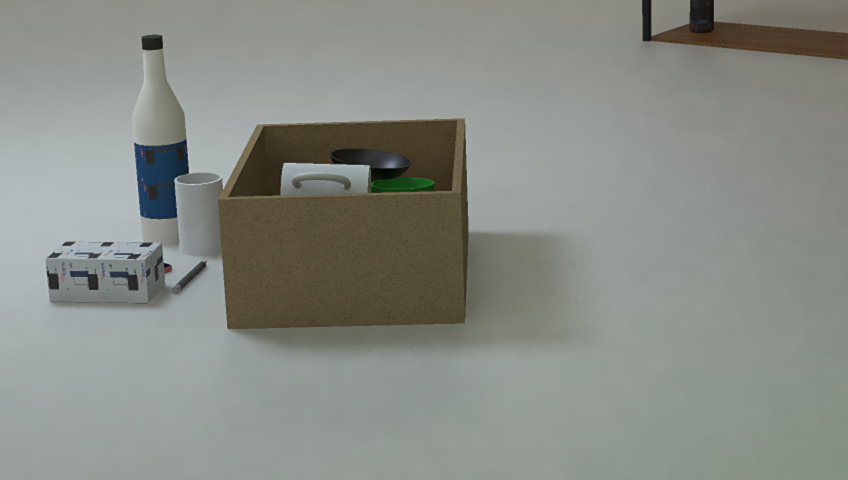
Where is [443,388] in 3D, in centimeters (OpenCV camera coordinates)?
(2.2, 16.9, 210.5)

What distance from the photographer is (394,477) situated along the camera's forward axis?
73.83 inches

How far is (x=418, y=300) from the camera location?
90.84 inches

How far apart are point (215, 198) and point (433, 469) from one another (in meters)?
0.843

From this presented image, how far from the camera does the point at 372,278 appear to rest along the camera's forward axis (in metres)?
2.301

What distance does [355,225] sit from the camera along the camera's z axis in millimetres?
2281

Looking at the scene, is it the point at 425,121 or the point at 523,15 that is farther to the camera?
the point at 523,15

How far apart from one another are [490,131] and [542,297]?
36.48 inches

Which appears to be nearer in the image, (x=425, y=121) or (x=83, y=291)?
(x=83, y=291)

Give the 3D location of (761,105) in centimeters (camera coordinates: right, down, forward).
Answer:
(62.2, -24.8, 339.9)

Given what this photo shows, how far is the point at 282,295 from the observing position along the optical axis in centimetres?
231.2

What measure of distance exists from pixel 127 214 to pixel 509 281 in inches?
27.49

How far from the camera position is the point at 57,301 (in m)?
2.457

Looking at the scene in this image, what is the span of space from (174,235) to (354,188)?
42.6 centimetres

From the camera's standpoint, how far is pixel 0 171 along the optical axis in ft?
10.313

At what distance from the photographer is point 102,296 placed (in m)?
2.444

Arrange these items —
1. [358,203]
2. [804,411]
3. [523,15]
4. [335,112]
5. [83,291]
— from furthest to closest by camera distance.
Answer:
[523,15] > [335,112] > [83,291] > [358,203] > [804,411]
